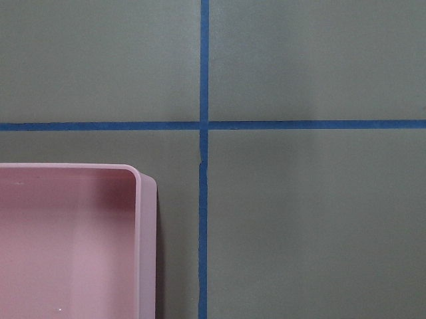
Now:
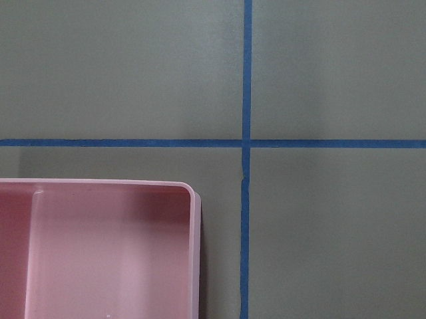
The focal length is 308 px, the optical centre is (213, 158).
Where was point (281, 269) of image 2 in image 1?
[240, 254]
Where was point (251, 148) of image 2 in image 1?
[209, 130]
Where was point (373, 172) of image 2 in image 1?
[332, 153]
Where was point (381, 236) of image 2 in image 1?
[340, 218]
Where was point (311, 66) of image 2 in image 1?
[271, 45]
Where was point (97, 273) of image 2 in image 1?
[47, 265]
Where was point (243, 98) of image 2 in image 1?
[201, 78]
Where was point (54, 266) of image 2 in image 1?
[0, 259]
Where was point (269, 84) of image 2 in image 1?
[227, 63]
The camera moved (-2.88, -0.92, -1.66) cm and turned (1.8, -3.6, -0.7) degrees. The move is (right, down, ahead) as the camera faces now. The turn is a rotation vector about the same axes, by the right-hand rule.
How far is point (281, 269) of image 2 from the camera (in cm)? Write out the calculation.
Match in image 1: (240, 254)
Lens distortion: small
Without the rotation = (240, 254) rotated by (-1.8, 3.6, 0.7) degrees = (259, 266)
Shift in x = 259 - 281 = -22 px
Pixels from centre = 259 - 213 = 46 px
Depth = (focal length * move right - pixels from centre * move ahead) / shift = (308 * (-2.88) - 46 * (-1.66)) / (-22) = (-887.04 - (-76.36)) / (-22) = -810.68 / (-22) = 36.8 cm
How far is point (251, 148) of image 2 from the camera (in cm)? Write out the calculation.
Match in image 1: (209, 130)
Lens distortion: small
Without the rotation = (209, 130) rotated by (-1.8, 3.6, 0.7) degrees = (229, 140)
Shift in x = 229 - 251 = -22 px
Pixels from centre = 229 - 213 = 16 px
Depth = (focal length * move right - pixels from centre * move ahead) / shift = (308 * (-2.88) - 16 * (-1.66)) / (-22) = (-887.04 - (-26.56)) / (-22) = -860.48 / (-22) = 39.1 cm
